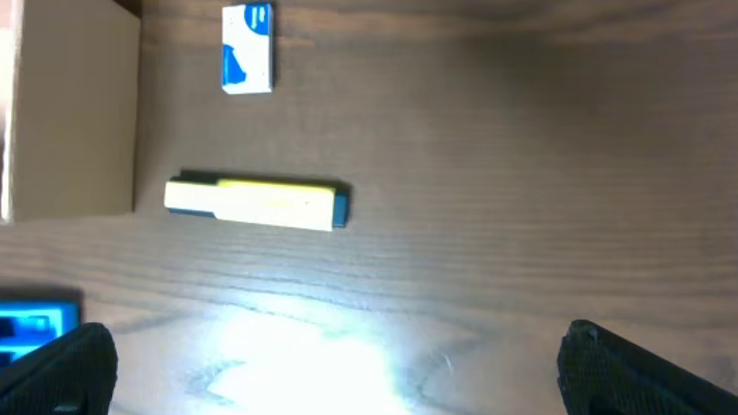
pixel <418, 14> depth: 11 inches
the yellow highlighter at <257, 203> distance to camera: 11 inches
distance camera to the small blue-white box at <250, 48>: 11 inches
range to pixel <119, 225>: 12 inches
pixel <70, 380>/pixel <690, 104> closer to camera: pixel <70, 380>
